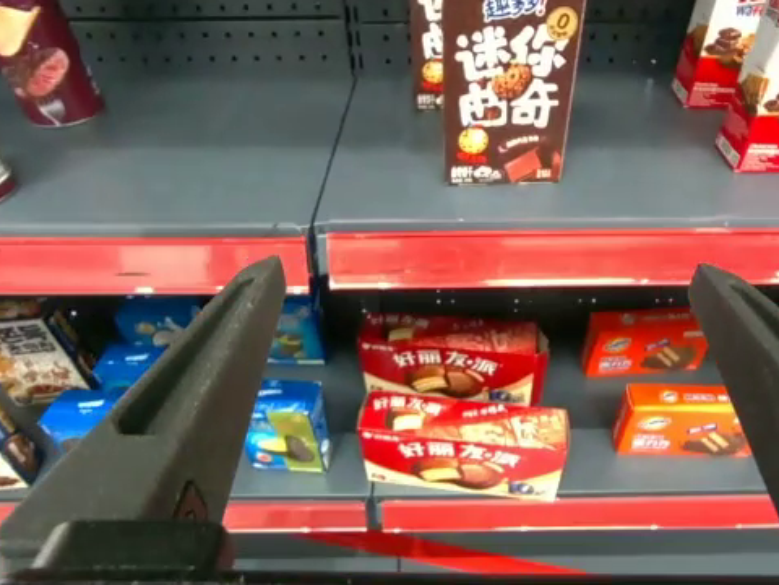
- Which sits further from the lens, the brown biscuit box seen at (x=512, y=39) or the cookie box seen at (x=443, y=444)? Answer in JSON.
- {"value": "cookie box"}
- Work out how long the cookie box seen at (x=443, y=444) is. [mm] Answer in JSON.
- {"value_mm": 239}
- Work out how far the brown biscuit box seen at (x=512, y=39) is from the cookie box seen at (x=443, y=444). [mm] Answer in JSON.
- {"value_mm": 428}
